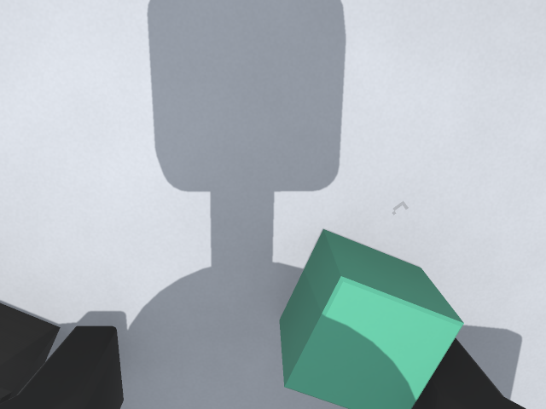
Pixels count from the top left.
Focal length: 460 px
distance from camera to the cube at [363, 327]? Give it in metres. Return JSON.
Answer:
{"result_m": 0.090}
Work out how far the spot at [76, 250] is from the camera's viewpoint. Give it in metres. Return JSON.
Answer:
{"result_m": 0.112}
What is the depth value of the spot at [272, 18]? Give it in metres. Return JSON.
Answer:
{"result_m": 0.098}
